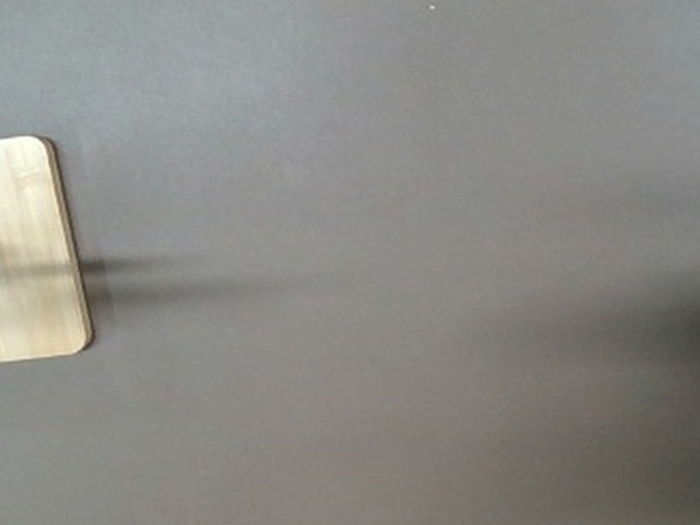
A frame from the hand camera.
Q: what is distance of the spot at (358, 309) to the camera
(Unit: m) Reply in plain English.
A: The depth of the spot at (358, 309) is 0.607 metres.
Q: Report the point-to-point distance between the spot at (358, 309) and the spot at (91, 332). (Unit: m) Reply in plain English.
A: In the real scene, the spot at (358, 309) and the spot at (91, 332) are separated by 0.203 metres, point to point.
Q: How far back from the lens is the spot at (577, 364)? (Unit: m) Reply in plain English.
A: The spot at (577, 364) is at a depth of 0.600 metres.
